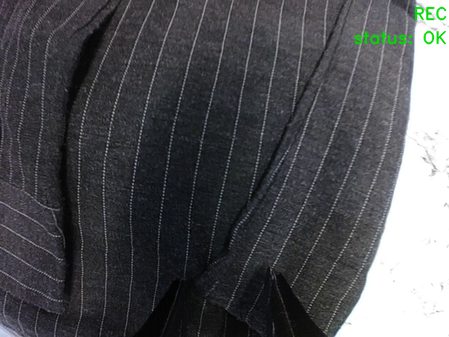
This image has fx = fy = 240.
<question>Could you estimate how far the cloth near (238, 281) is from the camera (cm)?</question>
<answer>10.5</answer>
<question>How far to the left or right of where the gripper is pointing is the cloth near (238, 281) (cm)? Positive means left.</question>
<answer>-0.8</answer>
